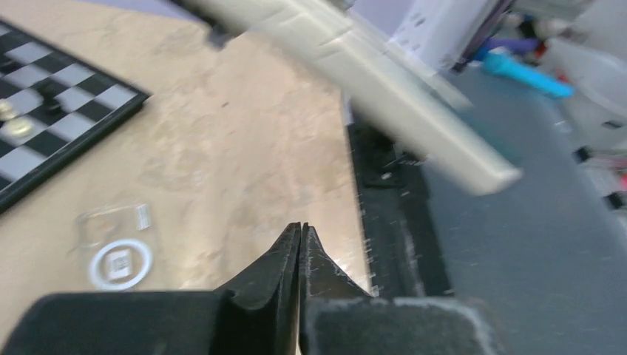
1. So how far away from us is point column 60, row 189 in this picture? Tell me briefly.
About 14.7 inches from the camera.
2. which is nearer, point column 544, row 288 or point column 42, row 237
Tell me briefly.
Point column 42, row 237 sits closer.
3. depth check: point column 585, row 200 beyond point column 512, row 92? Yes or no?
No
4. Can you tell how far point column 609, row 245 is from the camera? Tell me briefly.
Roughly 21.2 inches from the viewpoint.
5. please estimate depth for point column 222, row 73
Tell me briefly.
It's 22.0 inches away.
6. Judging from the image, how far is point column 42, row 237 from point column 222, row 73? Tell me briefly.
Just about 14.1 inches.
